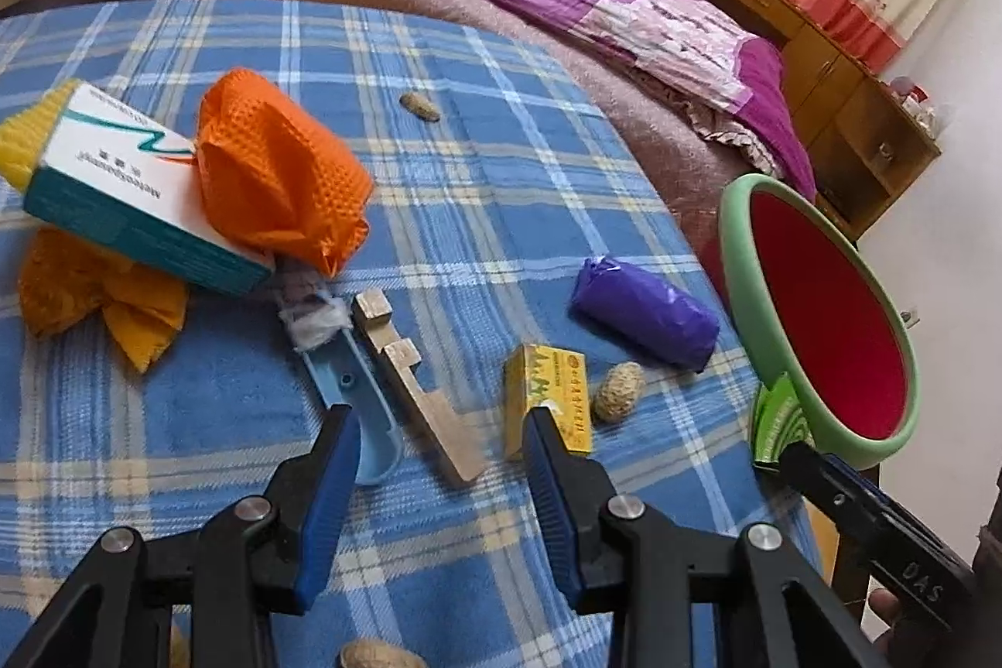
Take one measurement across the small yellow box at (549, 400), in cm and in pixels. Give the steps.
Real span ≈ 3.1 cm
Opposite edges: (505, 401), (589, 400)
Span in the image = √((589 − 505)² + (401 − 400)²) = 84 px
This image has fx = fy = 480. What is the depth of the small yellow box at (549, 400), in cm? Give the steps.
Depth = focal length × real span ÷ span in the image = 480 × 3.1 ÷ 84 = 17.7 cm
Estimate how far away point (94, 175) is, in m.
0.101
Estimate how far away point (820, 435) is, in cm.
20.8
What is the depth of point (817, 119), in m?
1.922
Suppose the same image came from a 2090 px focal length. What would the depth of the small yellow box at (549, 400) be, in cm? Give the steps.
Depth = focal length × real span ÷ span in the image = 2090 × 3.1 ÷ 84 = 77.1 cm
